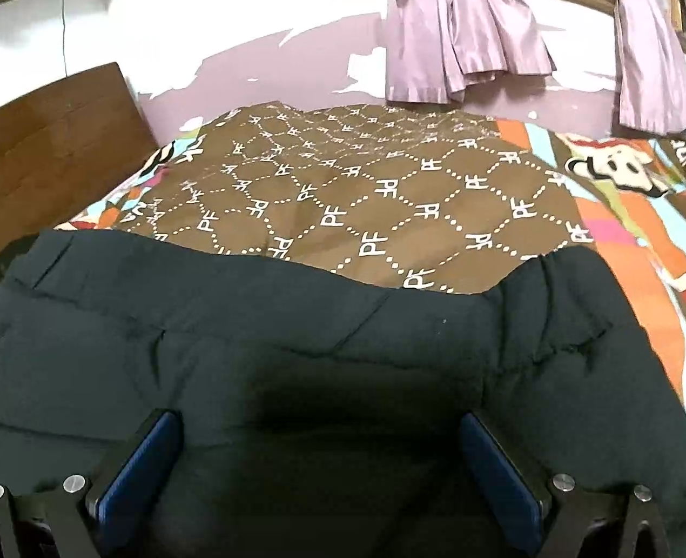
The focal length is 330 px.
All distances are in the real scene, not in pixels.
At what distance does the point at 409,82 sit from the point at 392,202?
2.281 ft

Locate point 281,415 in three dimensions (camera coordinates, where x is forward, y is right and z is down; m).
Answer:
(0.112, -0.022, 0.049)

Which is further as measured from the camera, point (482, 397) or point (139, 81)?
point (139, 81)

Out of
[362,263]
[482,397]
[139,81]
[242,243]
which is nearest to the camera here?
[482,397]

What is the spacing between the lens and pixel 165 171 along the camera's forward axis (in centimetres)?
74.4

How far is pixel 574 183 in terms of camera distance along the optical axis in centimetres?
32.4

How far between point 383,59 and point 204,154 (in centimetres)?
61.1

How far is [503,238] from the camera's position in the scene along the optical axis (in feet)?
0.954

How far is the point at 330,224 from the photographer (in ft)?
1.213

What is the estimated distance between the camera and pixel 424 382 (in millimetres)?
120

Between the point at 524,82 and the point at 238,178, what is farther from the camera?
the point at 524,82

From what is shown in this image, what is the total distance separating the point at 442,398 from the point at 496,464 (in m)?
0.041

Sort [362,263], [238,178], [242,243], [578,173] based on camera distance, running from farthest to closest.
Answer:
[578,173] → [238,178] → [242,243] → [362,263]

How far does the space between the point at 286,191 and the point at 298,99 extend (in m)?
0.760

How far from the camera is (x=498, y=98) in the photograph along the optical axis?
82.1 cm

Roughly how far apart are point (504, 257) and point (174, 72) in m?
1.319

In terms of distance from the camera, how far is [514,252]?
26.9cm

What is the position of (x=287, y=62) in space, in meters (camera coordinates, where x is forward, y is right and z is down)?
(0.924, -0.167, -0.727)

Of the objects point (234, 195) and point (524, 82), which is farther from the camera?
point (524, 82)

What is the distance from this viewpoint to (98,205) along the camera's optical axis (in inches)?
27.55

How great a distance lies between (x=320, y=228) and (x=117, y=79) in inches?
49.27

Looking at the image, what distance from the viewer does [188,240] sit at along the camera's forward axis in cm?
36.4

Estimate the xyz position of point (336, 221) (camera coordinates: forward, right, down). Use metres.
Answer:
(0.370, -0.007, -0.064)
